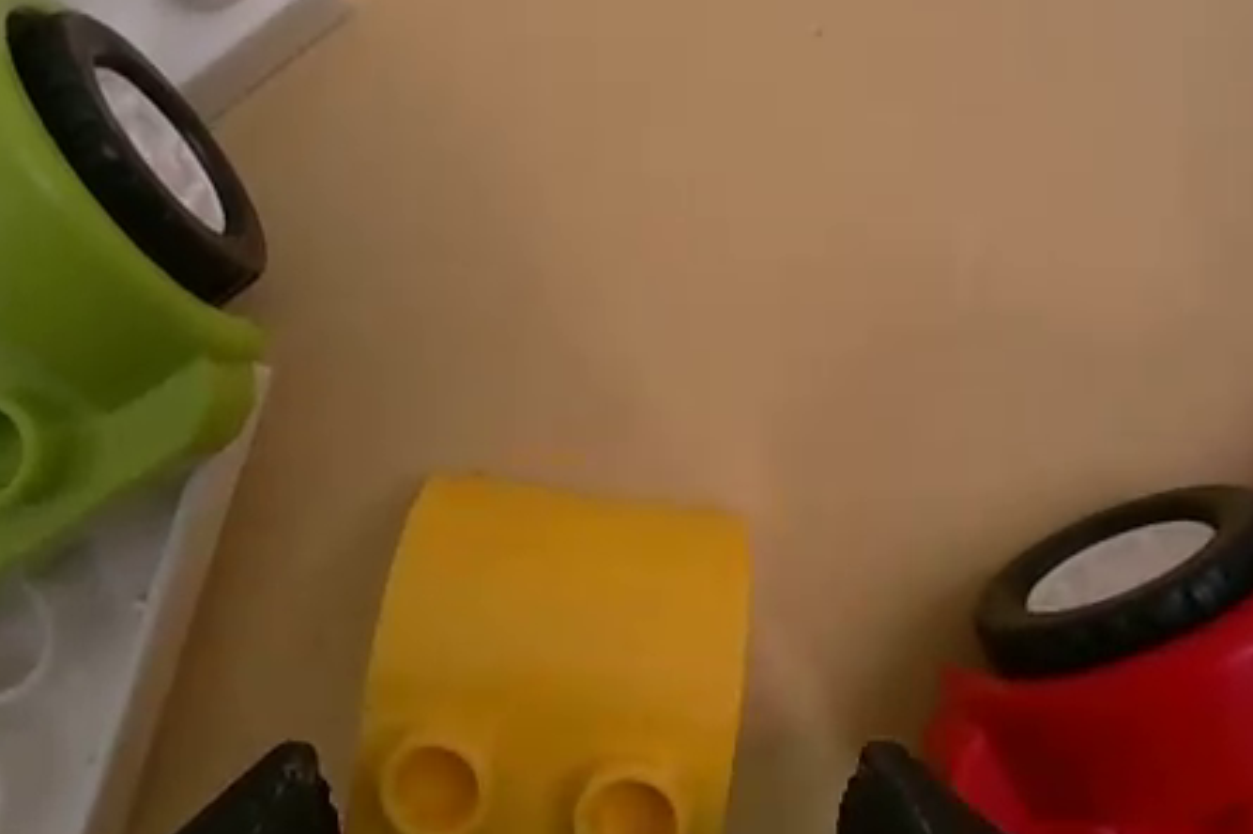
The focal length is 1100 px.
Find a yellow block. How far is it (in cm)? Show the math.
Location: (556, 680)
Edge pixels: (359, 769), (718, 822)
Size in pixels = sqrt((718 - 359)**2 + (822 - 769)**2) = 363 px
Physical size ~ 3.0 cm
Depth = focal length * physical size / size in pixels = 1100 * 3.0 / 363 = 9.1 cm
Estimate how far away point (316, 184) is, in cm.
11.5
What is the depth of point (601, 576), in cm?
9.6
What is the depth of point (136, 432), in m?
0.089
